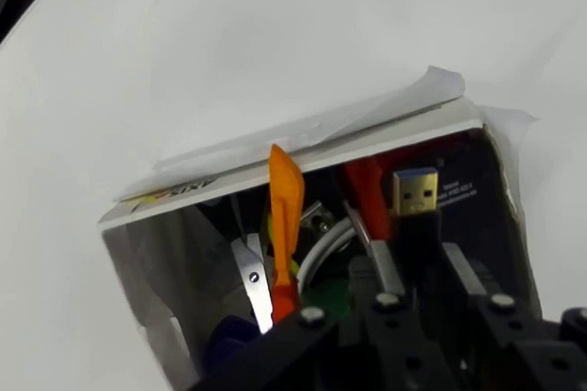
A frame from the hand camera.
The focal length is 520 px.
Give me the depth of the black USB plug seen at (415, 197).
It's roughly 0.158 metres from the lens.

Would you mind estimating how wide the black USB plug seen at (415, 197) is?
Somewhere near 0.014 metres.

